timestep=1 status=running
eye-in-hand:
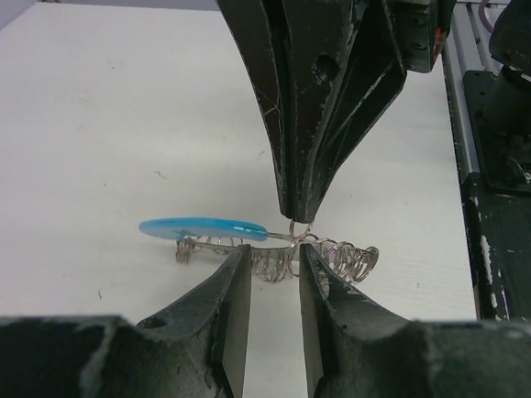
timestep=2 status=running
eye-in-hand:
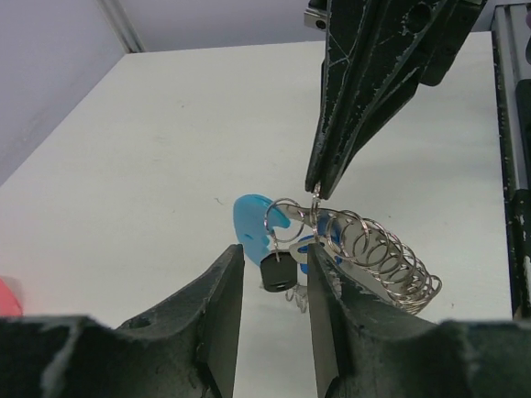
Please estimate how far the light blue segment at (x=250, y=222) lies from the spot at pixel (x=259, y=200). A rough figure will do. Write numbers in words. eighteen millimetres
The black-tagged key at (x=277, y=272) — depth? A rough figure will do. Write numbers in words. one hundred eighty-nine millimetres
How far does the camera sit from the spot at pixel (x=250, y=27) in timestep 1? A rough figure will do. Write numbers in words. one hundred ten millimetres
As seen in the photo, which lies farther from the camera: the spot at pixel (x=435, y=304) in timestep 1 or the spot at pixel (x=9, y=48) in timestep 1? the spot at pixel (x=9, y=48) in timestep 1
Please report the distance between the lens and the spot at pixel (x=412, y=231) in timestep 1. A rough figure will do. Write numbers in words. three hundred twenty-one millimetres
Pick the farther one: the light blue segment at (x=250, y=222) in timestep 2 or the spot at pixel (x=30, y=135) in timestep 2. the spot at pixel (x=30, y=135) in timestep 2
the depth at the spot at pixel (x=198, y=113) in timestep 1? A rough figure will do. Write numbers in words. four hundred forty-three millimetres
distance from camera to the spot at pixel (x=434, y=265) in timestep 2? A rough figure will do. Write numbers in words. three hundred nineteen millimetres
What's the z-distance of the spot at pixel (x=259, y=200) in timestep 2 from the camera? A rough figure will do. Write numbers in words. one hundred ninety-one millimetres
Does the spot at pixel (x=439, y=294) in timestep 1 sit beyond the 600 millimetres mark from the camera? no
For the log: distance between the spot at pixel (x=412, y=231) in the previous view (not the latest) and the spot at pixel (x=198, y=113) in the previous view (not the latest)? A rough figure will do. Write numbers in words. two hundred eighty-three millimetres
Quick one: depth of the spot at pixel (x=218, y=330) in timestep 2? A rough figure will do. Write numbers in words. eighty-five millimetres
